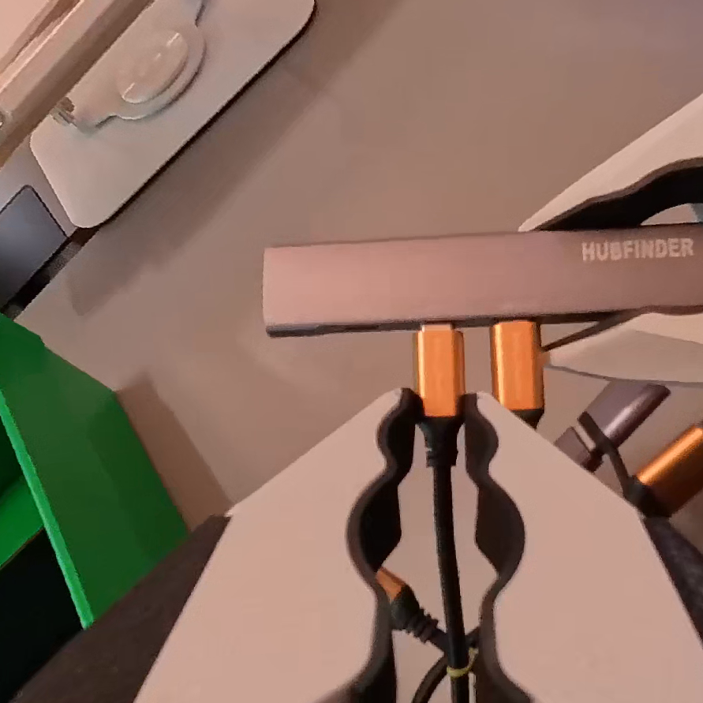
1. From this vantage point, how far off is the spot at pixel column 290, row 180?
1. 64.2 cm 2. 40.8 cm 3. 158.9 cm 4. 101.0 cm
2
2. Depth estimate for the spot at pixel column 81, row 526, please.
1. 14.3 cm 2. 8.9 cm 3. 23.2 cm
3
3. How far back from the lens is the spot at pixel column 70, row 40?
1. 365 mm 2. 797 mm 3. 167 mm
1
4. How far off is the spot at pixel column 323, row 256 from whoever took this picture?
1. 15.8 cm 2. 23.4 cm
1
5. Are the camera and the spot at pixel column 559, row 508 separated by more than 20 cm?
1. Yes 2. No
2
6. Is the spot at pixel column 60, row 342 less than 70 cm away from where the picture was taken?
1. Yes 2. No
1
